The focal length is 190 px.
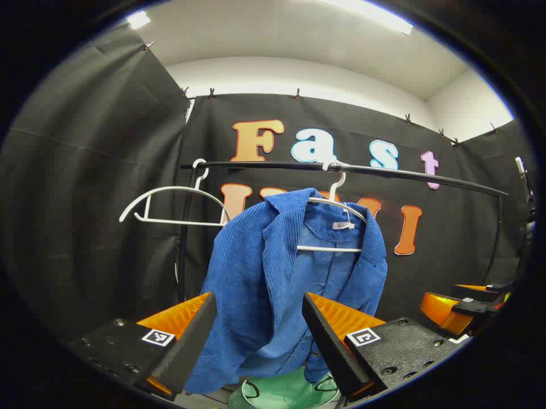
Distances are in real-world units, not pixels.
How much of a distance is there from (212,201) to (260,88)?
860mm

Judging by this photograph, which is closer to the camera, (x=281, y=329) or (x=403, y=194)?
(x=281, y=329)

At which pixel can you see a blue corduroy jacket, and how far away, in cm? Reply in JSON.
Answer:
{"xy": [285, 284], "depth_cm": 23.8}

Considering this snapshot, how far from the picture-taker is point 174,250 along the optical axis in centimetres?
85.9

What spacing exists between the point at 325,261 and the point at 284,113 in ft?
2.911

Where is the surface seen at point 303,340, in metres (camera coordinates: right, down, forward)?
(0.086, 0.390, 0.332)

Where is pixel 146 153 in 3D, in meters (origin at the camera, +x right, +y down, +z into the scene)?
(-0.564, -0.268, 0.643)

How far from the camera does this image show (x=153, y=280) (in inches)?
27.76

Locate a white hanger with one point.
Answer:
(333, 202)

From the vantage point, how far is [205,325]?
96 millimetres

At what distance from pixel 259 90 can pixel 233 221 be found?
1.092 metres

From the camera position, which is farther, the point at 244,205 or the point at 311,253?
the point at 244,205

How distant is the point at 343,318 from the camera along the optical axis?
0.091 metres

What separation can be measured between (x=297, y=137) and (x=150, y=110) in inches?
29.61

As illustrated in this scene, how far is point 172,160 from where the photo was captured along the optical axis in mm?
836

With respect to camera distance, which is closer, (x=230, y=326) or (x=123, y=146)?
(x=230, y=326)

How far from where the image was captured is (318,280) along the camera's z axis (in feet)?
1.179

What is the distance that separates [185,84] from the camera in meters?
0.882

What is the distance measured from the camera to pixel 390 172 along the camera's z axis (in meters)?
0.297
